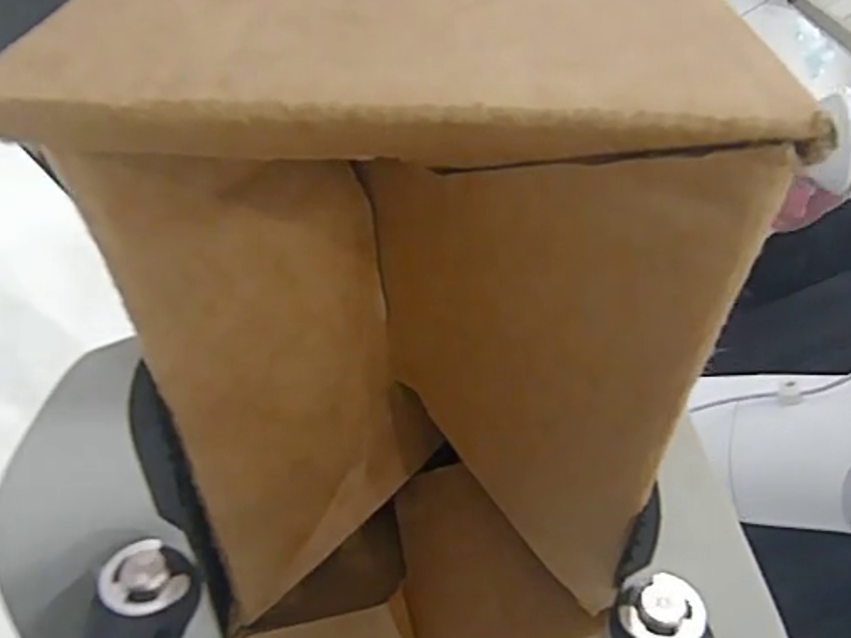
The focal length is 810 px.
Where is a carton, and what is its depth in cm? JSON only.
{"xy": [404, 126], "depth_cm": 6.5}
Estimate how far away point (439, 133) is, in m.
0.066
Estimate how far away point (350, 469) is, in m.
0.119
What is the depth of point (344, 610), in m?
0.134
